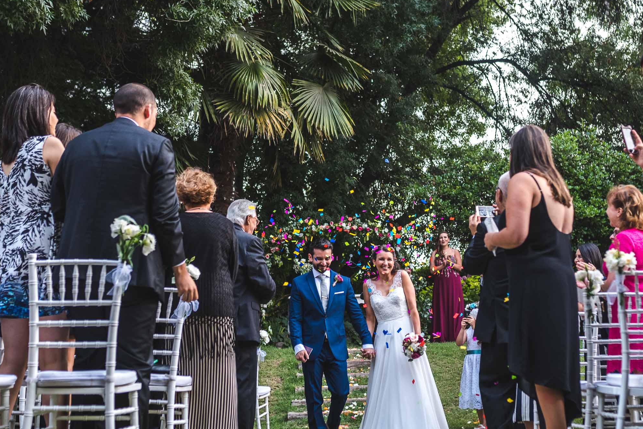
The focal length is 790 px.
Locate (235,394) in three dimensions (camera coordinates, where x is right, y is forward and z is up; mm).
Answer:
(-582, 5398, -1221)

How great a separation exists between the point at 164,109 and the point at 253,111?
4.02 feet

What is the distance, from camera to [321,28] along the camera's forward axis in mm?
12700

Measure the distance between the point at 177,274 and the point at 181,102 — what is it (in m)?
6.53

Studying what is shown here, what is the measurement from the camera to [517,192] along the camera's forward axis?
4223mm

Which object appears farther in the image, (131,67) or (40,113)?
(131,67)

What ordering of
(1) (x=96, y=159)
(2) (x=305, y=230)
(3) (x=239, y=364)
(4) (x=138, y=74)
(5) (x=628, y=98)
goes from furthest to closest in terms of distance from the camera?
1. (5) (x=628, y=98)
2. (2) (x=305, y=230)
3. (4) (x=138, y=74)
4. (3) (x=239, y=364)
5. (1) (x=96, y=159)

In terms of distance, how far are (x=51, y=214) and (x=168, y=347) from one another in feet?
4.03

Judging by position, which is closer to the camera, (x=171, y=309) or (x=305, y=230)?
(x=171, y=309)

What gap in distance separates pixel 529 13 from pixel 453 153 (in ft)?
12.9

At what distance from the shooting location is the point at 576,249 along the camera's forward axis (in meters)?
13.8

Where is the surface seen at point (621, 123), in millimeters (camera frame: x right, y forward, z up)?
(6537, 16757, 1999)

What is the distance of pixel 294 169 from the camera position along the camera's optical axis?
14.6m

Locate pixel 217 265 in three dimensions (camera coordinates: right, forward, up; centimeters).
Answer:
(-70, 540, -35)

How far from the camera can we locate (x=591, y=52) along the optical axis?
16.9 meters

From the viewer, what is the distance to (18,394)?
205 inches

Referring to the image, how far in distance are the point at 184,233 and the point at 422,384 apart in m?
2.68

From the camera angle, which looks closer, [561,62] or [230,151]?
[230,151]

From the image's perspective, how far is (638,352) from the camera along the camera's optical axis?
163 inches

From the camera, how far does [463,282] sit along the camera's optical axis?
14.2 metres

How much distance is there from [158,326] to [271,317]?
29.5 feet

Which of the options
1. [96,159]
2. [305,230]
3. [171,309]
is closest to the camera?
[96,159]

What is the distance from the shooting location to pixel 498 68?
1837 cm
